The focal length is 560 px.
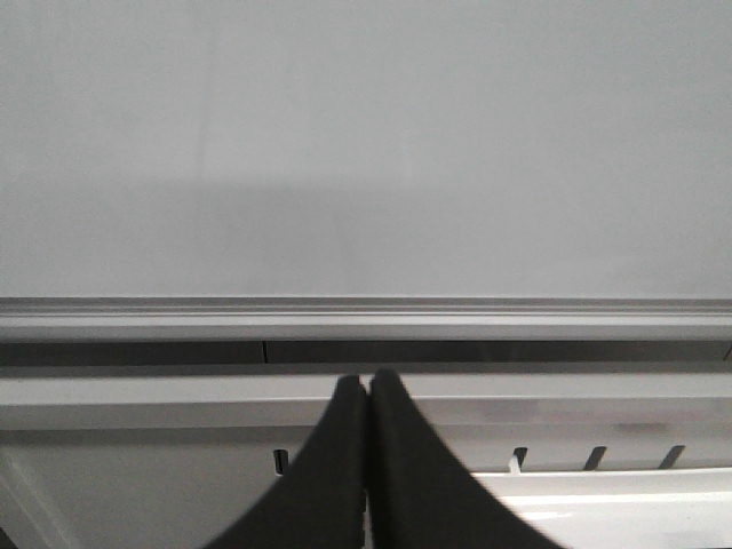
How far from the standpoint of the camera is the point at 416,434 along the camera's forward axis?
8.8cm

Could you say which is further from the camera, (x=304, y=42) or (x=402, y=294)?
(x=402, y=294)

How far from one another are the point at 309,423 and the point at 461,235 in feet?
0.424

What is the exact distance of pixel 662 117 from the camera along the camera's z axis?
18.6 cm

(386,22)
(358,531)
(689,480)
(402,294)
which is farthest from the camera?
(689,480)

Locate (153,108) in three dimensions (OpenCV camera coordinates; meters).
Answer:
(-0.066, -0.047, 0.173)

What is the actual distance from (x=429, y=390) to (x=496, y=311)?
0.051 metres

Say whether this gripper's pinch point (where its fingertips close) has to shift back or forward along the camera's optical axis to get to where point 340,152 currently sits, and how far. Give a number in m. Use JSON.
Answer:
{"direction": "forward", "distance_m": 0.068}

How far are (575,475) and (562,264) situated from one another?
0.443ft

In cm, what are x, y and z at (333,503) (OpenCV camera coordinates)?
(-0.5, 3.0, 7.0)

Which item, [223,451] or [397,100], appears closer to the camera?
[397,100]

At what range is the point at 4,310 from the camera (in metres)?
0.225

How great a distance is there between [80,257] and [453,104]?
14.5 cm

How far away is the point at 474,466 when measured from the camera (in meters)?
0.303

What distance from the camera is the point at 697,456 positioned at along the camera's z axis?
0.304 m

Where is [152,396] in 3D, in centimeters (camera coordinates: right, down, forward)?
(-9.8, 6.0, 25.5)

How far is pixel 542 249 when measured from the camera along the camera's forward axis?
218 millimetres

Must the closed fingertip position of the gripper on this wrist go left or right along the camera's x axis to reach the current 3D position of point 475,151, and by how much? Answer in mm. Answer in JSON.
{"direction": "right", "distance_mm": 35}

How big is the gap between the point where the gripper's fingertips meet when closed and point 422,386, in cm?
14.5

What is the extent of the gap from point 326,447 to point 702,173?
0.600 ft

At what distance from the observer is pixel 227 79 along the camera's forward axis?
0.168 metres

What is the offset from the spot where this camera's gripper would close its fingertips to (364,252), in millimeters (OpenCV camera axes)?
(-3, -36, 96)

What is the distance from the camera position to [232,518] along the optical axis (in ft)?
1.096

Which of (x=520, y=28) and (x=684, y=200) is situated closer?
(x=520, y=28)

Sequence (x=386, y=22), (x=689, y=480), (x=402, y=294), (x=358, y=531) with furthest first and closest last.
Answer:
(x=689, y=480) > (x=402, y=294) > (x=386, y=22) > (x=358, y=531)

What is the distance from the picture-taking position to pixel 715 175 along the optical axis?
204 mm

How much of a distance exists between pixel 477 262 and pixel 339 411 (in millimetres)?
135
